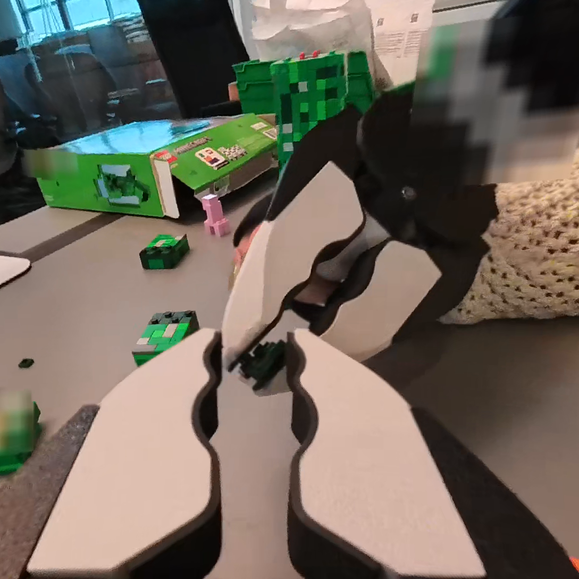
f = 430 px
The range from the camera to the opened green lego box at (x=127, y=169) is fifty-five centimetres.
The tall pixel-patterned green model at (x=310, y=97) appears at a camera distance of forty-three centimetres.
Comparing the grey table at (x=83, y=285) with the spot at pixel (x=55, y=35), the object at greater depth is the spot at pixel (x=55, y=35).
distance from the grey table at (x=83, y=285) to the opened green lego box at (x=127, y=169) is roughly nineteen centimetres
The spot at pixel (x=391, y=425) sits nine centimetres from the camera.
The difference in camera distance, the spot at pixel (x=107, y=6) minus the spot at pixel (x=65, y=479), is four hundred ninety-five centimetres.
Comparing the spot at pixel (x=27, y=195) with the spot at pixel (x=374, y=390), the object at greater depth is the spot at pixel (x=27, y=195).
